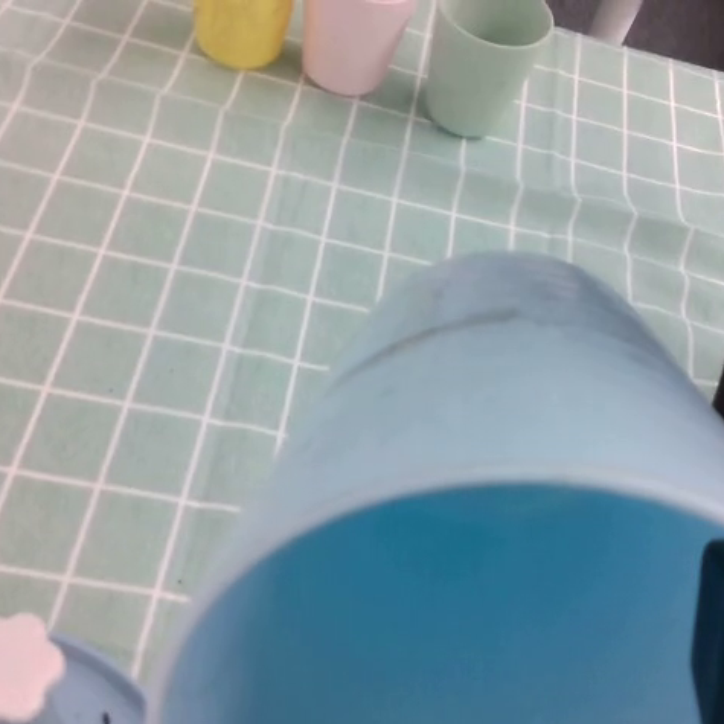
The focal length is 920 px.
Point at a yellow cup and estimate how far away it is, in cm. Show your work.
Location: (243, 29)
Opposite edges: (195, 35), (285, 35)
Size in the image = 285 - 195 = 90 px
Actual size ≈ 5.9 cm
Distance = focal length × actual size / size in the image = 920 × 5.9 / 90 = 60.3 cm
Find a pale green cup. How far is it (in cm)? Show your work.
Location: (490, 63)
Opposite edges: (430, 56), (528, 73)
Size in the image = √((528 - 430)² + (73 - 56)²) = 99 px
Actual size ≈ 6.6 cm
Distance = focal length × actual size / size in the image = 920 × 6.6 / 99 = 61.3 cm
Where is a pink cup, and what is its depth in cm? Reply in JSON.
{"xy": [351, 41], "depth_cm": 60.7}
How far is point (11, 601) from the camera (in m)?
0.402
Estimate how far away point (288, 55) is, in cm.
65.7
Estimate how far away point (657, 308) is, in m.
0.602
